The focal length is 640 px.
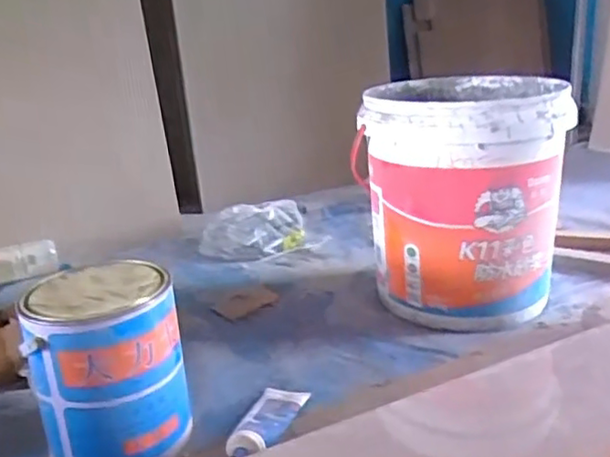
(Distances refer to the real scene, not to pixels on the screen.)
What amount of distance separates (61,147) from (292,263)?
0.60 m

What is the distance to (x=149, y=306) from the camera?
0.66m

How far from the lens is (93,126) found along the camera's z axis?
4.547 ft

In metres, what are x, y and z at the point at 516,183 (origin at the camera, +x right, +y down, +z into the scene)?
(0.290, -0.062, 0.874)

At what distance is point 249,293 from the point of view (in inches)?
43.71

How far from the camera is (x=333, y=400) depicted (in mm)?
791

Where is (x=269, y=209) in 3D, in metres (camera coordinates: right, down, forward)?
(-0.073, -0.039, 1.321)

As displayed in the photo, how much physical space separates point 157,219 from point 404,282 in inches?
28.55

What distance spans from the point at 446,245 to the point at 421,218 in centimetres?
5.3

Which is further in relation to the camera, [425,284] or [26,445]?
[425,284]

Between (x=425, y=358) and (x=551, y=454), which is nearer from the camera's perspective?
(x=551, y=454)

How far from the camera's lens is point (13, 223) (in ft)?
4.70

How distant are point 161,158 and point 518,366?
3.059 ft

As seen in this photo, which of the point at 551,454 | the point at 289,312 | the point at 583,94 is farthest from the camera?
the point at 583,94

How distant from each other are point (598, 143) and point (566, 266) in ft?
3.29

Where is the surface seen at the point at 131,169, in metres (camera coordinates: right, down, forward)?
(-0.383, -0.130, 1.399)

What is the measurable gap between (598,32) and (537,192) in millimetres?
1634

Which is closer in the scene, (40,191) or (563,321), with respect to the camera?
(563,321)

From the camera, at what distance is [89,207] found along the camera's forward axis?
1.45 m

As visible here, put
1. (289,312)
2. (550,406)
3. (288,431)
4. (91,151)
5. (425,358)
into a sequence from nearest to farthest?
(550,406) → (288,431) → (425,358) → (289,312) → (91,151)

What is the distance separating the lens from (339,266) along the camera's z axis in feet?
4.05

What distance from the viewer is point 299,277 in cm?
117.4

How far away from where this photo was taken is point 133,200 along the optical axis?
1441mm
